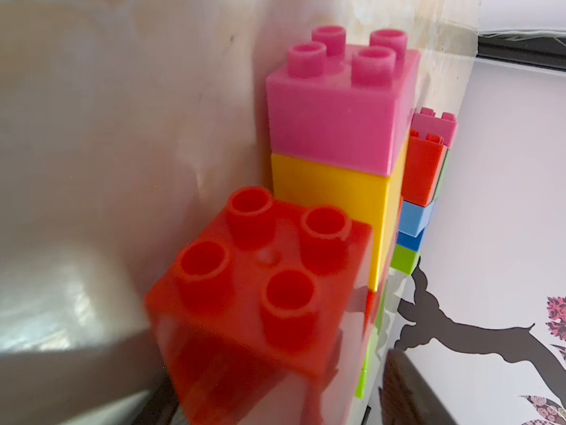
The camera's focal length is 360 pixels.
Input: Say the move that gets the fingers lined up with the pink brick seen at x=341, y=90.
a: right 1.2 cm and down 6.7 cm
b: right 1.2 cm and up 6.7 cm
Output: b
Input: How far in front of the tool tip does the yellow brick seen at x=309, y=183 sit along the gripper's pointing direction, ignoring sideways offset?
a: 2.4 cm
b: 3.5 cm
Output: a
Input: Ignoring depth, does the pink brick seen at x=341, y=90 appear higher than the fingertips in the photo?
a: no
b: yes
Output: b
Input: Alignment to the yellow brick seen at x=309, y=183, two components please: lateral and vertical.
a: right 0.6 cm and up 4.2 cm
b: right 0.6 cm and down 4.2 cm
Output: a
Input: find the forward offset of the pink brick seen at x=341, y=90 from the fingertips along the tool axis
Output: 1.8 cm
